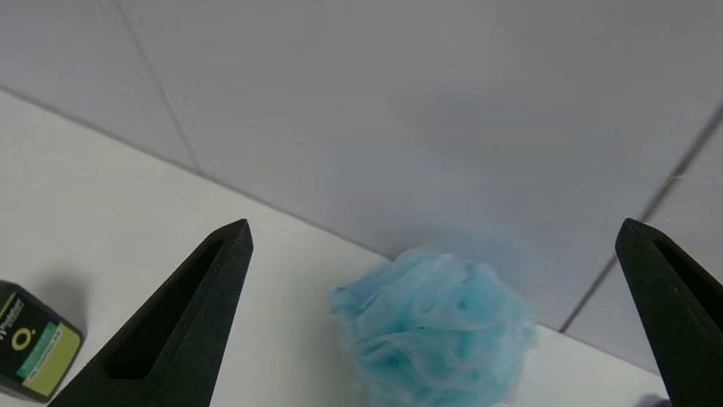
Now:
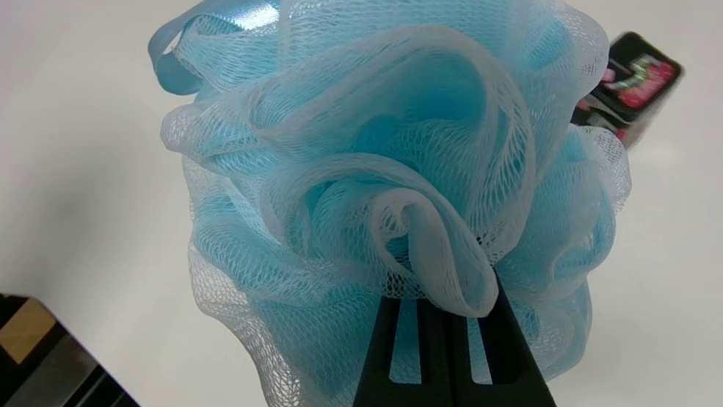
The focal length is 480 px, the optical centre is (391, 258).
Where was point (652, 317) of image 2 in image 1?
out of view
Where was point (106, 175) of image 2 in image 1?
out of view
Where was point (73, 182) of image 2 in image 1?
out of view
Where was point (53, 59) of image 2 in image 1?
out of view
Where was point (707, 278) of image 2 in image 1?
out of view
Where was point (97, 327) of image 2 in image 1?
out of view
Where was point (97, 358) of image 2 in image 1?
out of view
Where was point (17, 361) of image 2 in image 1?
out of view
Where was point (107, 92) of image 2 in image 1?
out of view
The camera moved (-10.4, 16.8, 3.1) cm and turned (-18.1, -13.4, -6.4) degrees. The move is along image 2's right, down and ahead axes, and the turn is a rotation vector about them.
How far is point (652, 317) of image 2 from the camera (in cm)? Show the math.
In image 1: out of view, so can't triangulate
Estimated depth: about 32.4 cm
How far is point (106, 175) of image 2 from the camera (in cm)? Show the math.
In image 1: out of view, so can't triangulate
Estimated depth: about 41.0 cm
